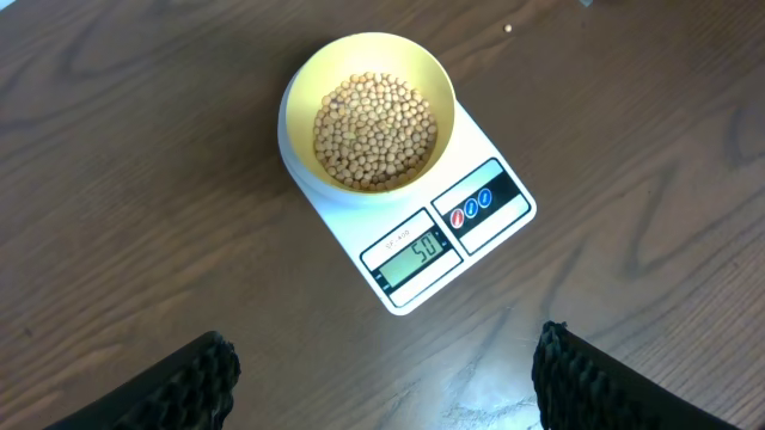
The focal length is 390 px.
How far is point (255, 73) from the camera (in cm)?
36.7
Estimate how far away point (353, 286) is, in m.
0.33
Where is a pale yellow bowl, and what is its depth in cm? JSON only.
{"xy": [380, 53], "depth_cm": 29.4}
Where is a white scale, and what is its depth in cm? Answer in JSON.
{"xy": [412, 240], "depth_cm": 31.7}
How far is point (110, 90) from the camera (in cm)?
36.7
